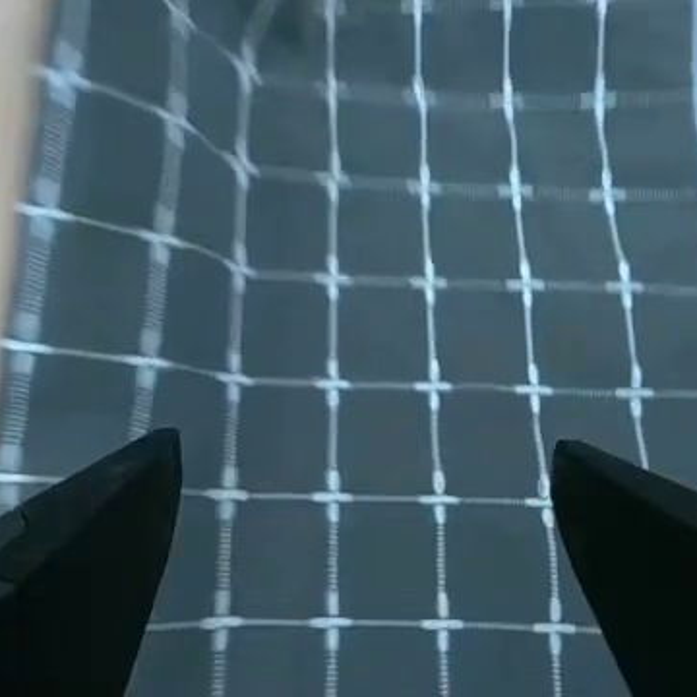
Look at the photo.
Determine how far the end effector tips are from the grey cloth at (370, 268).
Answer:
About 93 millimeters from the grey cloth at (370, 268).
